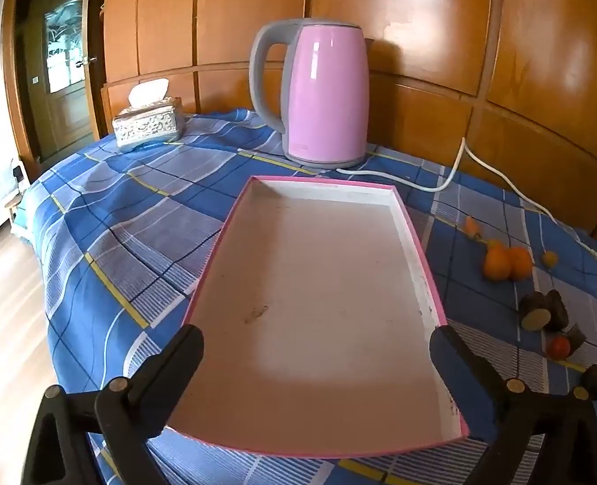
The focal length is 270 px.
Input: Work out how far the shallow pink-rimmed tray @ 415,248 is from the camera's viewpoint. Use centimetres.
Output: That's 24 cm.
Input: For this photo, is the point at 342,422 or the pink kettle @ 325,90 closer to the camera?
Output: The point at 342,422, it seems.
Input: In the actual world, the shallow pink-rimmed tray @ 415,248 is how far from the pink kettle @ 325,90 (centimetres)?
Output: Just about 26 cm.
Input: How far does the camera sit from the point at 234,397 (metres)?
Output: Its depth is about 0.16 m.
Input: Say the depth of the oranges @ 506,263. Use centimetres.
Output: That's 24 cm.
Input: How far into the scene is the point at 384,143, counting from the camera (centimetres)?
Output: Somewhere near 54 cm.
